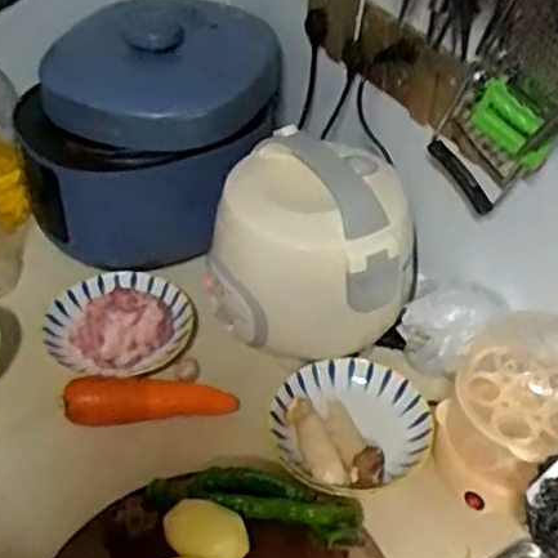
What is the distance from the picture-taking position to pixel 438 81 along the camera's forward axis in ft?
2.786

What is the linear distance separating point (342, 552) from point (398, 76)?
0.526 metres

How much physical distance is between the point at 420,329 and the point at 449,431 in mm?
121

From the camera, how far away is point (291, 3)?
40.47 inches

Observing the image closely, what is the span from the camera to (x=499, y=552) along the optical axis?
0.739m

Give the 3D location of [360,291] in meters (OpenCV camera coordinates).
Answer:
(0.088, 0.014, 0.821)

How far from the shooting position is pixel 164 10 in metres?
0.961

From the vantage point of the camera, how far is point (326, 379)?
0.868 meters

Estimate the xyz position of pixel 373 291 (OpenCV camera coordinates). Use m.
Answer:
(0.102, 0.014, 0.824)

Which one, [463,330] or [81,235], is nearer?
[463,330]

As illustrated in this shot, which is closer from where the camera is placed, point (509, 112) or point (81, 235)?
point (509, 112)

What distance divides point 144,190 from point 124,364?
207 millimetres

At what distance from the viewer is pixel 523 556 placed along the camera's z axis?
2.494 ft

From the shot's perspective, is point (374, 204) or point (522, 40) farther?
point (374, 204)

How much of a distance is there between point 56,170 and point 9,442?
0.310 metres

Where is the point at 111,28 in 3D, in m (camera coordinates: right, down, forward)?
(-0.209, -0.313, 0.974)

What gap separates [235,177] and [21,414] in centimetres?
35.5

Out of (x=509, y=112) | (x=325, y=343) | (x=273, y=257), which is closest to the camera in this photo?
(x=509, y=112)

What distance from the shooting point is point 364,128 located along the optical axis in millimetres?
906

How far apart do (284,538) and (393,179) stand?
15.71 inches

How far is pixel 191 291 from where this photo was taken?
104.5cm

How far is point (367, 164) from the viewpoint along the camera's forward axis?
86.4cm

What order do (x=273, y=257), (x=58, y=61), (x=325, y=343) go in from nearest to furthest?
(x=273, y=257)
(x=325, y=343)
(x=58, y=61)
